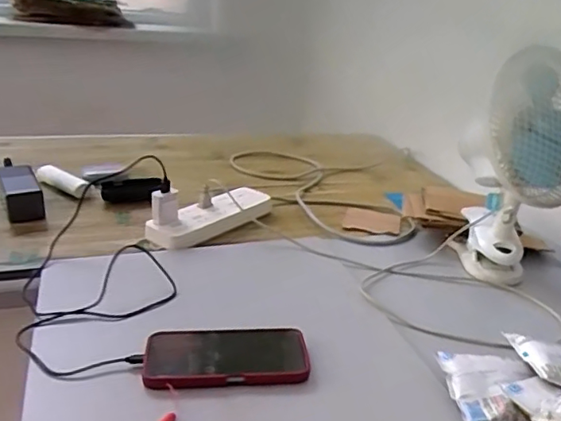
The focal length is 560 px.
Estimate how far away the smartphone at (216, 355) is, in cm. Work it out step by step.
Edge pixels: (143, 360), (309, 356)
Real span parallel to the image plane ≈ 17.7 cm
Apparent span = √((309 − 143)² + (360 − 356)²) = 166 px
Distance from the camera = focal length × real span / apparent span = 560 × 17.7 / 166 = 59.7 cm
